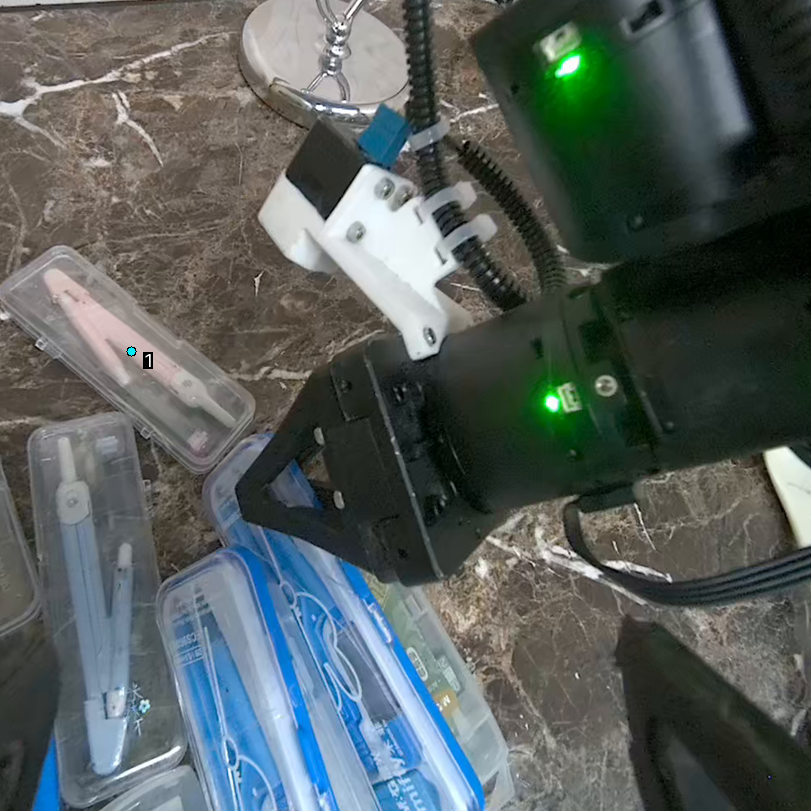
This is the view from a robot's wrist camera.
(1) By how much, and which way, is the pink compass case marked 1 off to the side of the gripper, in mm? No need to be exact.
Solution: 105 to the left
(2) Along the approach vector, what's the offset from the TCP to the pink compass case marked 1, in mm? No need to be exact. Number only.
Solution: 191
